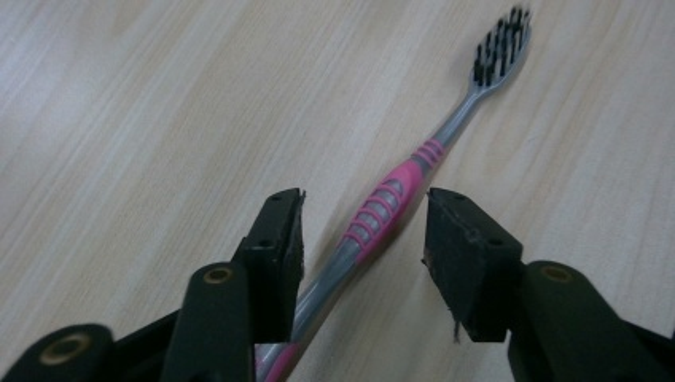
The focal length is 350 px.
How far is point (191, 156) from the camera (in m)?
0.14
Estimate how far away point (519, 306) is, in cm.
6.5
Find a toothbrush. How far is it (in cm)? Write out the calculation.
Position in the image: (392, 199)
Edge pixels: (378, 184), (413, 210)
Span in the image = √((413 − 378)² + (210 − 184)²) = 44 px
True span ≈ 1.6 cm
Depth = focal length × true span / span in the image = 350 × 1.6 / 44 = 12.7 cm
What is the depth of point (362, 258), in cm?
11.9
